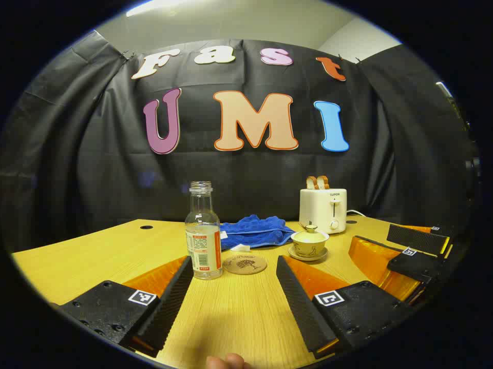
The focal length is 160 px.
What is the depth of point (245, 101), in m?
0.619
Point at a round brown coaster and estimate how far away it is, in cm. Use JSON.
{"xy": [242, 264], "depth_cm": 32.3}
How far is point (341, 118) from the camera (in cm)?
63.3
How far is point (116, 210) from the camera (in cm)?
67.1
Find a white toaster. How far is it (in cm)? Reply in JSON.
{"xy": [321, 201], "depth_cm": 45.1}
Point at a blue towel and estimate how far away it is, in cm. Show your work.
Location: (255, 232)
Edge pixels: (226, 233), (290, 228)
Size in the image = √((290 − 226)² + (233 − 228)²) = 64 px
True size ≈ 19.2 cm
Distance from the camera = focal length × true size ÷ size in the image = 160 × 19.2 ÷ 64 = 48.0 cm
